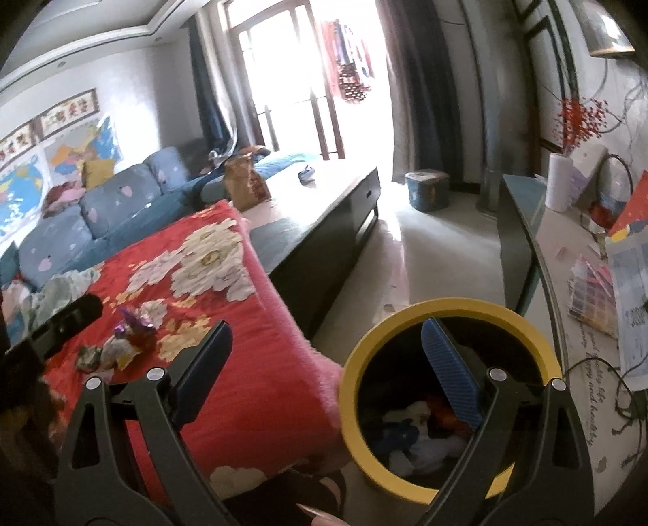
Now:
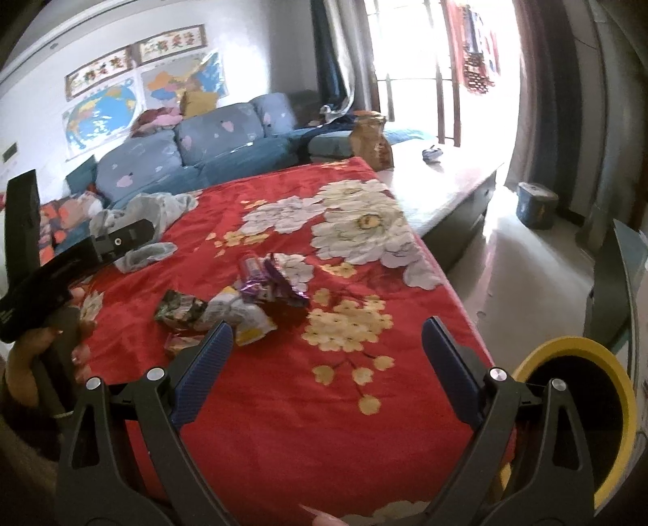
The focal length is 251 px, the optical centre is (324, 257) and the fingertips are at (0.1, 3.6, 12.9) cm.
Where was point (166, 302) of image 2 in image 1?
[80, 355]
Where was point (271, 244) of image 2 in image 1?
[144, 295]
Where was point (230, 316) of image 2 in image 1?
[112, 350]
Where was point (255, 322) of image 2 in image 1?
[125, 350]
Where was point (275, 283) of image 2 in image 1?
[131, 322]
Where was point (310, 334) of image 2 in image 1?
[162, 353]
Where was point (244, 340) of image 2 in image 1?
[122, 366]
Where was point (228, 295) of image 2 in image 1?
[111, 337]
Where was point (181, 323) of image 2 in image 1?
[90, 365]
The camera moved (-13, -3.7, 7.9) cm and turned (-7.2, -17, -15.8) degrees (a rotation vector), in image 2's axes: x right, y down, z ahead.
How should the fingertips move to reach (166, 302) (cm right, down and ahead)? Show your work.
In image 1: (80, 355)
Lens distortion: too large to triangulate
Depth ≈ 27.9 cm
Right of the camera ≈ -20.9 cm
Down from the camera ≈ 5.9 cm
From the fingertips = (right, down, depth) - fingertips = (-20.9, 5.9, 27.9) - (0.1, 3.6, 12.9) = (-21.0, 2.3, 15.0) cm
Would the fingertips close on that exact spot? no
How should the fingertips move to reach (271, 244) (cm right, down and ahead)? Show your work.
In image 1: (144, 295)
Lens distortion: too large to triangulate
Depth ≈ 38.0 cm
Right of the camera ≈ -8.2 cm
Down from the camera ≈ -2.1 cm
From the fingertips = (right, down, depth) - fingertips = (-8.2, -2.1, 38.0) - (0.1, 3.6, 12.9) = (-8.3, -5.7, 25.1) cm
Would the fingertips close on that exact spot? no
